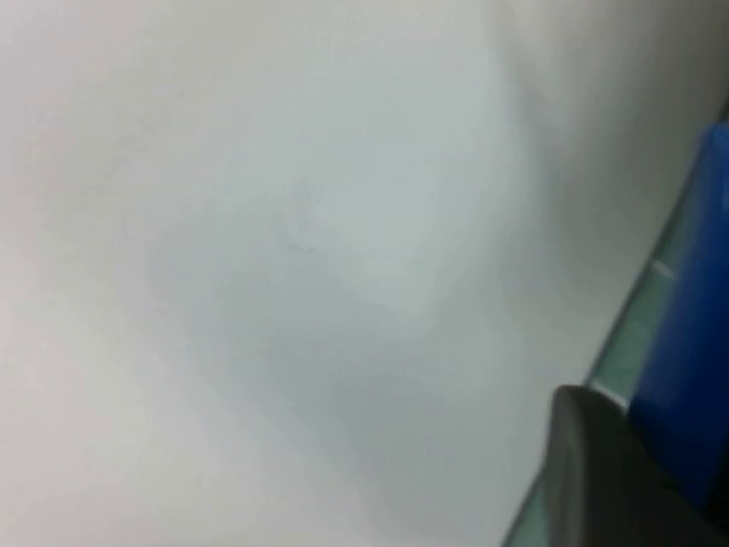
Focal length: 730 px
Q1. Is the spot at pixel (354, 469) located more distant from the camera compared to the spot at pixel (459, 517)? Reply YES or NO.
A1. NO.

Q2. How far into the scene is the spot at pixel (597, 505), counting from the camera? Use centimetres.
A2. 7 centimeters.

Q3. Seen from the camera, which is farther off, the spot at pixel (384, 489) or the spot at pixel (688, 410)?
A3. The spot at pixel (384, 489).

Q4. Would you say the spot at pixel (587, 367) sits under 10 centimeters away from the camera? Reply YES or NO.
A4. NO.

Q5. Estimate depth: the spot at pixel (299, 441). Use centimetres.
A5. 28 centimeters.

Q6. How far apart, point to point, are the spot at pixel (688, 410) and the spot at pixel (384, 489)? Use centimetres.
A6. 23 centimeters.

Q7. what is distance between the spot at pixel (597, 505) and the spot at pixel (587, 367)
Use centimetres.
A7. 25 centimeters.

